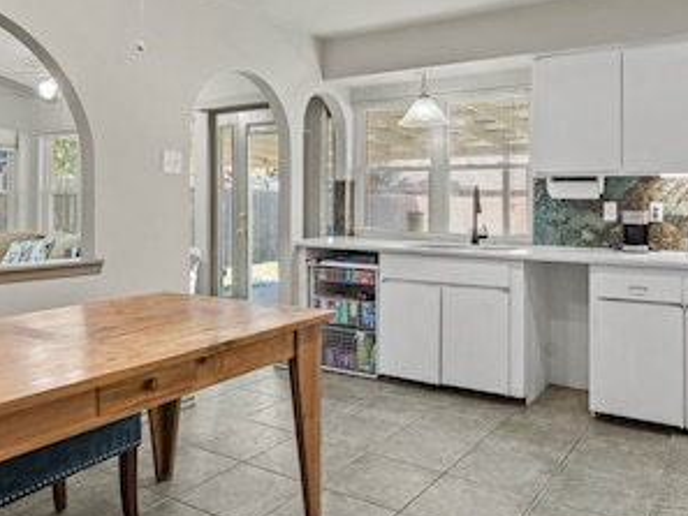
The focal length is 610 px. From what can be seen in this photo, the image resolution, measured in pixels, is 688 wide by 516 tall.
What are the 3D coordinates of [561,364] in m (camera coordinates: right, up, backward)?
(1.47, -0.70, -4.08)

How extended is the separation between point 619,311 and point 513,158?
54.1 inches

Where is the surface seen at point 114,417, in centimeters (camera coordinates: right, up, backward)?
(-58, -40, -160)

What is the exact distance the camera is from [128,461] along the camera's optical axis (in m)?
2.20

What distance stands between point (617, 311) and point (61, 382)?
2859 millimetres

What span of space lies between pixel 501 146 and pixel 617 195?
2.84 ft

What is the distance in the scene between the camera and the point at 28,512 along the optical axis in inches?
98.2

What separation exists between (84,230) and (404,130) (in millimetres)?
2515

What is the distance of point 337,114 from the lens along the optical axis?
4879 millimetres

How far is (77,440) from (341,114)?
138 inches

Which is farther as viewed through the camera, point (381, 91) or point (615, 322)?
point (381, 91)

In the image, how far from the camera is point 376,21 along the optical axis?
163 inches

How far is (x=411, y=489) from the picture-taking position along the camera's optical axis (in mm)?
2648

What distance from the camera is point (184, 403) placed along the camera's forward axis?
3673mm

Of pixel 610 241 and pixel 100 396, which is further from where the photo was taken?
pixel 610 241

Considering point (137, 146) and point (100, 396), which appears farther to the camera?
point (137, 146)

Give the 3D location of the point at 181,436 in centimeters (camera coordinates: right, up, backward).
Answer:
(-83, -91, -323)

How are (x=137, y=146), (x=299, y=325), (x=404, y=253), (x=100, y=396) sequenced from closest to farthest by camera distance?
(x=100, y=396) → (x=299, y=325) → (x=137, y=146) → (x=404, y=253)

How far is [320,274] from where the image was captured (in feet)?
14.8

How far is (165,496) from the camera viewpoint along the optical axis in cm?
260

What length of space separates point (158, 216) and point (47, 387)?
83.9 inches

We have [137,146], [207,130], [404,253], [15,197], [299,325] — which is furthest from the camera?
[15,197]

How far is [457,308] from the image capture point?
12.6 feet
